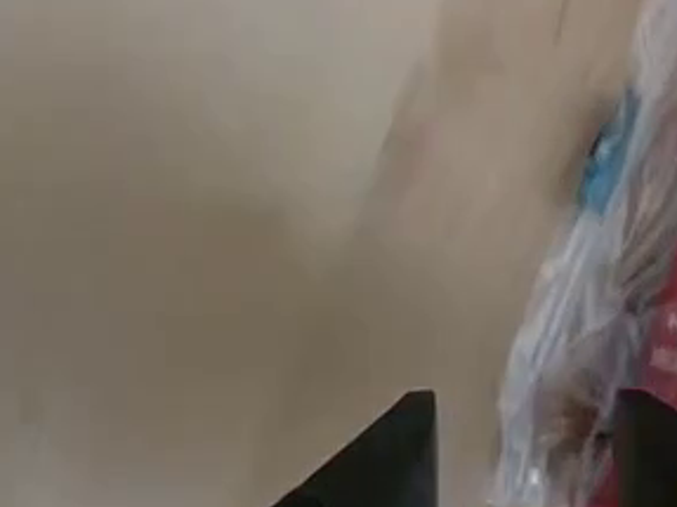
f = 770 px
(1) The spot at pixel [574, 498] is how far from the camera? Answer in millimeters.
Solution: 121 mm.
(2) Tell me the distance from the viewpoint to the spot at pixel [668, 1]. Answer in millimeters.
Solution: 121 mm.
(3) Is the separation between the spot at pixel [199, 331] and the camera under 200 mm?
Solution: Yes.
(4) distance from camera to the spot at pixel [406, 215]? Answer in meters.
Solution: 0.117 m.
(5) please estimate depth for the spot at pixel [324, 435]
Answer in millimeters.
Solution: 119 mm.
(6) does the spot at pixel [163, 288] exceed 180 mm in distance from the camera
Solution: No.
